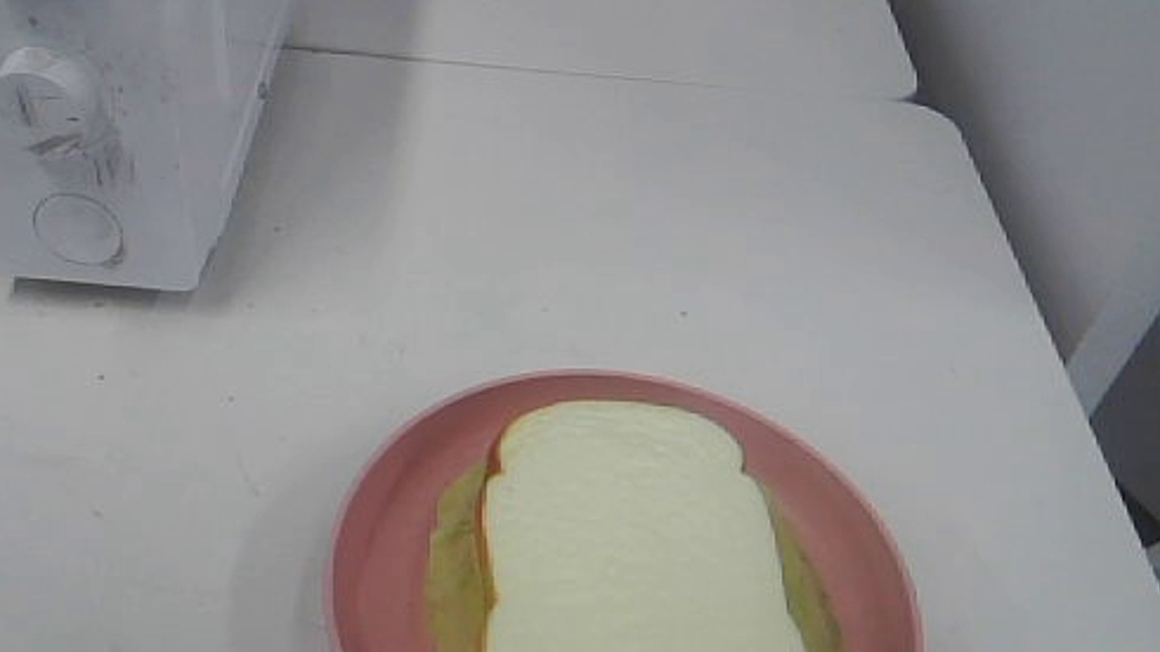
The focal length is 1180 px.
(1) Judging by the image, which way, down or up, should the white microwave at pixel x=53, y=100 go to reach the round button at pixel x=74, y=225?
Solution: down
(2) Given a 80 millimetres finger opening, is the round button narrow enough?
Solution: yes
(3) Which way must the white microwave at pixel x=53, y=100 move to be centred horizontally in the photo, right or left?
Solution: right
